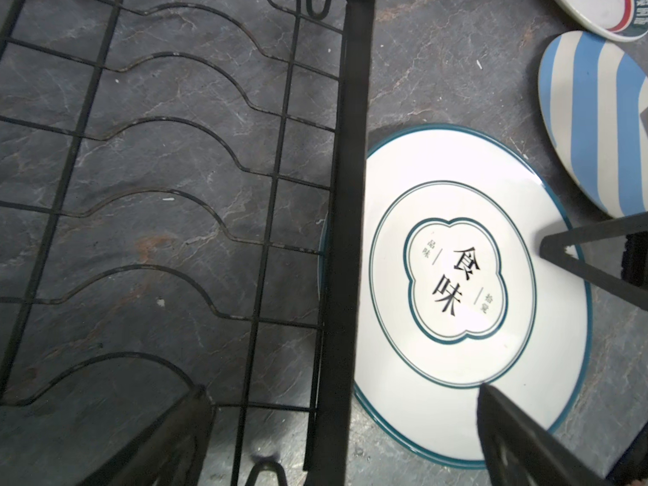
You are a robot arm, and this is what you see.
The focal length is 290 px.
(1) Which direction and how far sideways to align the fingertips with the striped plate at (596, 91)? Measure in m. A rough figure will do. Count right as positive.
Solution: +0.27
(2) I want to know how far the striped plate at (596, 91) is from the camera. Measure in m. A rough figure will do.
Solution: 0.30
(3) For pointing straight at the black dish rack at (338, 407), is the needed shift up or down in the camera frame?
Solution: down
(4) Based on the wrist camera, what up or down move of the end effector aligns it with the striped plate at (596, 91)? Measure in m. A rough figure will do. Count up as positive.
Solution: +0.08
